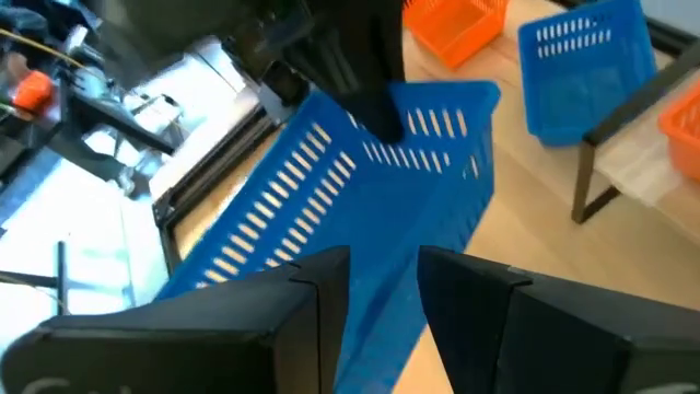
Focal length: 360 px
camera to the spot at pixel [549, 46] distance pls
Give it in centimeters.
43.2 cm

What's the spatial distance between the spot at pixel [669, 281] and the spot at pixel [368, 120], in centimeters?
33.5 cm

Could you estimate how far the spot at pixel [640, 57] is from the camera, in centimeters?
37.0 cm

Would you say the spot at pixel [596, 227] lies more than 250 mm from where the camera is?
yes

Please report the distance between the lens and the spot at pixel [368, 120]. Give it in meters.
0.194 m

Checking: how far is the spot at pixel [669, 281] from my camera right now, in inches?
12.7 in

